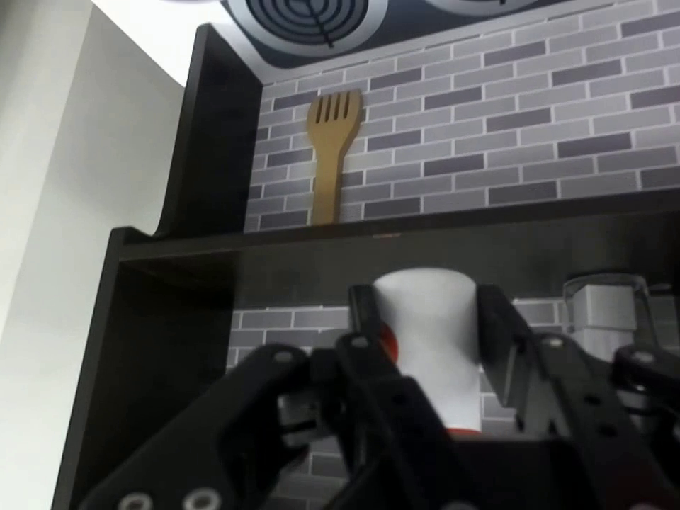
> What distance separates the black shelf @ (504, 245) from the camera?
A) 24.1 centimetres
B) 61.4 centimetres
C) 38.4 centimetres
A)
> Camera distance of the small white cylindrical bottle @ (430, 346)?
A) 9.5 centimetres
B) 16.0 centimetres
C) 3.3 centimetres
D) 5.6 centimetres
B)
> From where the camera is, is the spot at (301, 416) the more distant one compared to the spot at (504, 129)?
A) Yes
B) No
B)
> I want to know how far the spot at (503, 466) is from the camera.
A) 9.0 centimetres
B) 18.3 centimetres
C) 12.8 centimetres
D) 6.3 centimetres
A)
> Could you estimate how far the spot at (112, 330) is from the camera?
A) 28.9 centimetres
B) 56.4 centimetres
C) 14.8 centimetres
A)
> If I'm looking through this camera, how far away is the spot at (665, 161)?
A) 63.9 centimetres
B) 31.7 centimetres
B)
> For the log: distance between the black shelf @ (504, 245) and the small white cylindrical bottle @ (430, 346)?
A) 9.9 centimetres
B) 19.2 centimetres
A)
